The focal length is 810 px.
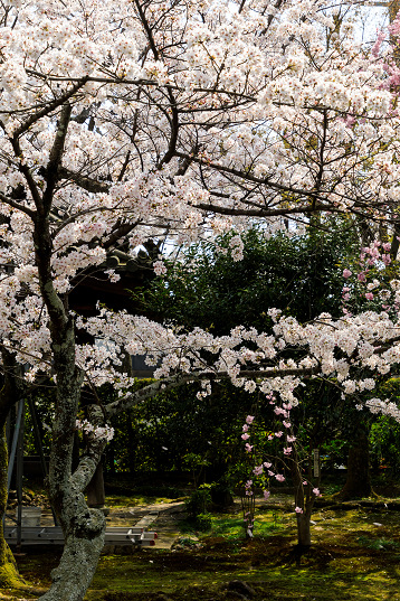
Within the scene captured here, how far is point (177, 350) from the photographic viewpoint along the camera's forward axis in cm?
747

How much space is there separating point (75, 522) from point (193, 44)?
293 cm

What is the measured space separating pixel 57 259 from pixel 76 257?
7.5 inches

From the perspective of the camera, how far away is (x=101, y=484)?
41.5 feet

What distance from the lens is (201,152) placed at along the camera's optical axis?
6.20 meters

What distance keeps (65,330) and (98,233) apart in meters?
0.81

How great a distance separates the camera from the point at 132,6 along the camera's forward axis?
5.96 metres

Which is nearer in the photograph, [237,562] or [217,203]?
[217,203]

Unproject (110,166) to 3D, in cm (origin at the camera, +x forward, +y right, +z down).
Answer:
(740, -82, -121)

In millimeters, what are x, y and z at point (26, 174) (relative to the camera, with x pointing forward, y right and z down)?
(4509, -963, -697)

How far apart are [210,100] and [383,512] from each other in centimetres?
988

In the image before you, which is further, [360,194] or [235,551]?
[235,551]

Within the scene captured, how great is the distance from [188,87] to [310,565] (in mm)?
6778

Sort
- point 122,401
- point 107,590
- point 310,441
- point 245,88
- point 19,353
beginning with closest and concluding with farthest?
point 245,88 < point 122,401 < point 19,353 < point 107,590 < point 310,441

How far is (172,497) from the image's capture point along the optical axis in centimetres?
1493

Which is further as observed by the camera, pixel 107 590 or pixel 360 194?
pixel 107 590

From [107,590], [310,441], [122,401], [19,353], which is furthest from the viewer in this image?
[310,441]

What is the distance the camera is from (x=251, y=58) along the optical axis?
4782mm

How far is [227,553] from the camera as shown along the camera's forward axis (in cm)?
1058

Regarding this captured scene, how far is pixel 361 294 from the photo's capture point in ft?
32.3

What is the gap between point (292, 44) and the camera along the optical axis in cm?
820

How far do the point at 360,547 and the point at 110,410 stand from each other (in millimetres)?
6129

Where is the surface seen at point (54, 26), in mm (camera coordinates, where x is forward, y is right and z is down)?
(4028, -713, -1333)
